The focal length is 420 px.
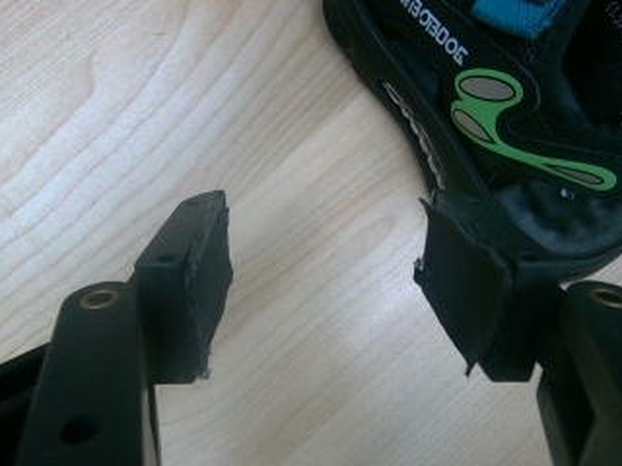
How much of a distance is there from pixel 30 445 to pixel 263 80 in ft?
0.51

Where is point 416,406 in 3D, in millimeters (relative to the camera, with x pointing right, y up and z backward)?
(43, -72, -174)

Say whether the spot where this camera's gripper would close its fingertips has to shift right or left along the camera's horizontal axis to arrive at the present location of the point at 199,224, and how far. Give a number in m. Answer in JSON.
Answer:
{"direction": "left", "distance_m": 0.026}

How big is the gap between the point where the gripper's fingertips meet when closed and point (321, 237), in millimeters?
67

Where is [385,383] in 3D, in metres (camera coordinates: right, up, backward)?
(0.031, -0.062, -0.173)

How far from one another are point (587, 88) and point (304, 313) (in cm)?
13.1

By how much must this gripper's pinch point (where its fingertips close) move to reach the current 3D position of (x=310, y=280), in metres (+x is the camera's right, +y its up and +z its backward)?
(-0.002, -0.024, -0.065)

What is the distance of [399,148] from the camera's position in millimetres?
179

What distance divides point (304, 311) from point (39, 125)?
0.430ft

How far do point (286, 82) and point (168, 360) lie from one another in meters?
0.13

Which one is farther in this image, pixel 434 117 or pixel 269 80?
pixel 269 80

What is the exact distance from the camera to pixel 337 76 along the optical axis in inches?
7.00

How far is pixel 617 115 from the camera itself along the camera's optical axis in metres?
0.15

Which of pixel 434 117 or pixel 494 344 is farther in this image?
pixel 434 117

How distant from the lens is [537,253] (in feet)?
0.26

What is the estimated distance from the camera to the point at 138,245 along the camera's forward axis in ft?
0.55

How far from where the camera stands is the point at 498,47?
121 millimetres

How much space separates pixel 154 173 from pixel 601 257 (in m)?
0.17

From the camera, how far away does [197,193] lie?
0.560 ft

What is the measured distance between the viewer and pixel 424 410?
6.86 inches

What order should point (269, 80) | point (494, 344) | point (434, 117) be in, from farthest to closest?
point (269, 80) → point (434, 117) → point (494, 344)

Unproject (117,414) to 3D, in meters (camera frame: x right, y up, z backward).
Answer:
(-0.024, -0.022, -0.051)

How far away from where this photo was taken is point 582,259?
0.15 m

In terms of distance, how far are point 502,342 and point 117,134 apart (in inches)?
6.19

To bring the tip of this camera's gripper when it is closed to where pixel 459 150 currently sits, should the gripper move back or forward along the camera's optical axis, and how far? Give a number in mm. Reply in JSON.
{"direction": "forward", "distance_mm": 43}

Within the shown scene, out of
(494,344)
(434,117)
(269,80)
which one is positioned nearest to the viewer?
(494,344)
